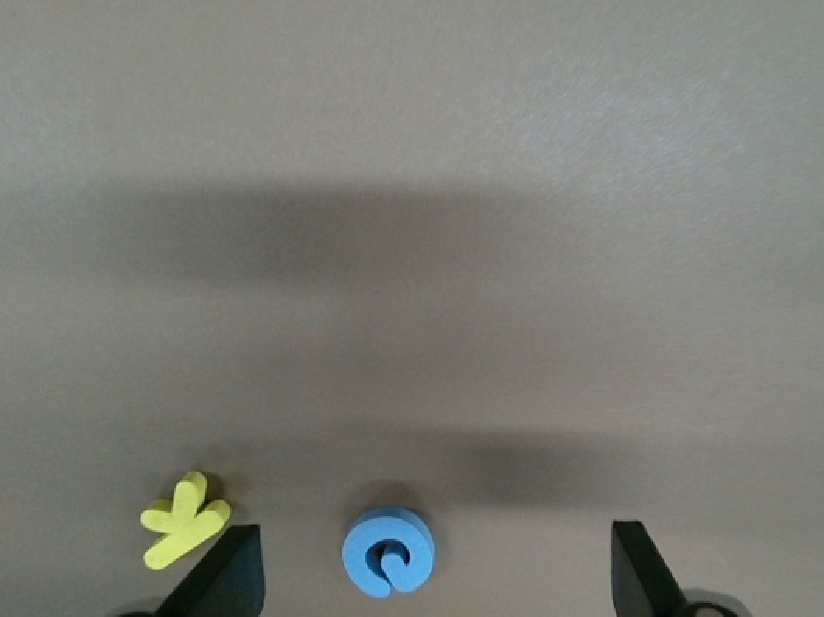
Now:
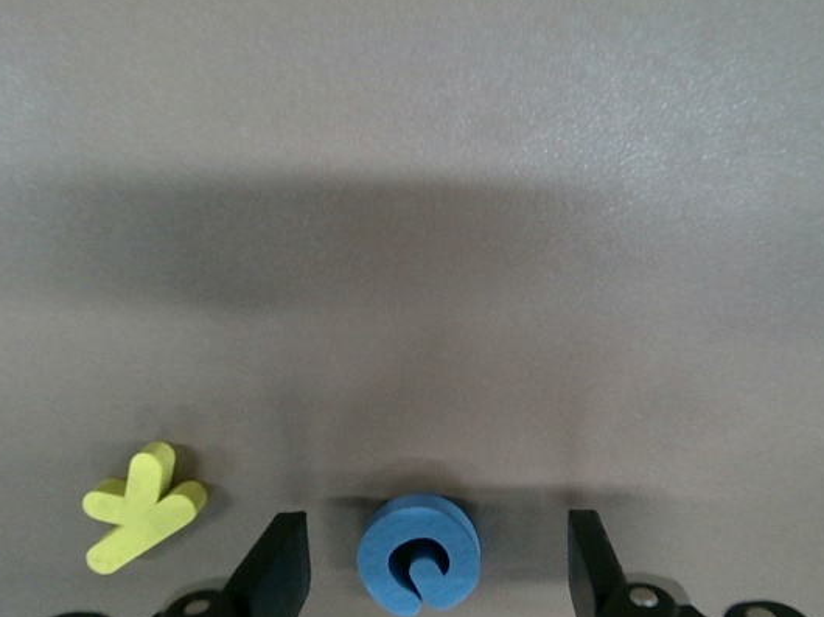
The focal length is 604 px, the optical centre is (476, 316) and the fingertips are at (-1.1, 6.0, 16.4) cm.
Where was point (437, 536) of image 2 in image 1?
[400, 537]
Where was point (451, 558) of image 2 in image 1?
[411, 553]
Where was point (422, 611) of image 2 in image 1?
[391, 593]
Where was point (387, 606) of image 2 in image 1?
[366, 590]
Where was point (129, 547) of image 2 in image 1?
[175, 549]
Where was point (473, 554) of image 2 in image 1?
[427, 550]
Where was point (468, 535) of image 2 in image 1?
[424, 536]
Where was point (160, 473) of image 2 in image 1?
[197, 495]
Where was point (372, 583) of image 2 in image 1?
[354, 573]
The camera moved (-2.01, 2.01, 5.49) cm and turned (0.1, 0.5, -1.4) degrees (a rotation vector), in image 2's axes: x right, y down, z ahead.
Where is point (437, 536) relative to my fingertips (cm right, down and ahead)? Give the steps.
In image 1: (400, 537)
Lens distortion: small
Without the rotation = (400, 537) rotated by (-0.1, -0.5, 1.4) degrees = (389, 536)
Parallax in x = 389 - 437 = -48 px
Pixels from centre = 389 - 476 = -87 px
Depth = (focal length * move right - pixels from centre * move ahead) / parallax = (604 * (-2.01) - (-87) * 5.49) / (-48) = (-1214.04 - (-477.63)) / (-48) = -736.41 / (-48) = 15.3 cm
Right of the camera = (x - centre x) * depth / focal length = (437 - 476) * 15.3 / 604 = -1.0 cm
Down from the camera = (y - centre y) * depth / focal length = (536 - 316) * 15.3 / 604 = 5.6 cm
Offset = (right, down, depth) - fingertips = (-1.0, 5.6, 15.3) - (-1.1, 6.0, 16.4) = (0.1, -0.4, -1.1) cm
Would closing now pinch that exact spot? yes
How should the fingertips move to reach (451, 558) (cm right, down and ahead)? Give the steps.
In image 1: (411, 553)
Lens distortion: small
Without the rotation = (411, 553) rotated by (-0.1, -0.5, 1.4) degrees = (400, 553)
Parallax in x = 400 - 451 = -51 px
Pixels from centre = 400 - 476 = -76 px
Depth = (focal length * move right - pixels from centre * move ahead) / parallax = (604 * (-2.01) - (-76) * 5.49) / (-51) = (-1214.04 - (-417.24)) / (-51) = -796.8 / (-51) = 15.6 cm
Right of the camera = (x - centre x) * depth / focal length = (451 - 476) * 15.6 / 604 = -0.6 cm
Down from the camera = (y - centre y) * depth / focal length = (558 - 316) * 15.6 / 604 = 6.3 cm
Offset = (right, down, depth) - fingertips = (-0.6, 6.3, 15.6) - (-1.1, 6.0, 16.4) = (0.5, 0.3, -0.8) cm
Would closing now pinch that exact spot? yes
